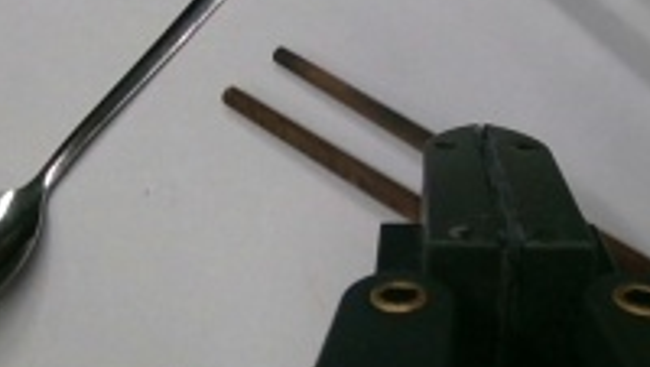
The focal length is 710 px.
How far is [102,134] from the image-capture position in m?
0.18

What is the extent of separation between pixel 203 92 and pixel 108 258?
4.5cm

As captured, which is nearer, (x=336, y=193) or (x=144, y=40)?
(x=336, y=193)

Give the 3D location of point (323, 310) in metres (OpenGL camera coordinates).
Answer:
(0.000, -0.025, -0.142)

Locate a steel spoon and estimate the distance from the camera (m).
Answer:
(47, 186), 0.173 m

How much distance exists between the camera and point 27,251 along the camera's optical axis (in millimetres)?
163

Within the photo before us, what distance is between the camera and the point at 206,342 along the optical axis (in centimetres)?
14.5

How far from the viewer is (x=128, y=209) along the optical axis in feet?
0.54

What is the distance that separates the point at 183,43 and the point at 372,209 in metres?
0.07

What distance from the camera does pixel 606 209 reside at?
0.14 meters

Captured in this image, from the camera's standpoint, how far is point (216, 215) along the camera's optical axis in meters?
0.16

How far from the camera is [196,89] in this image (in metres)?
0.18

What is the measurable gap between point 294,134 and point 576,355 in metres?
0.10

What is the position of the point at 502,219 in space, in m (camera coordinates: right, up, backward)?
(0.019, -0.004, -0.075)

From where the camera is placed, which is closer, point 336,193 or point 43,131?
point 336,193

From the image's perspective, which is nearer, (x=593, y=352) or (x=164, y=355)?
(x=593, y=352)

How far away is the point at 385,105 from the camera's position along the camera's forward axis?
0.520 feet

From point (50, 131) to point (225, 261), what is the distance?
63mm
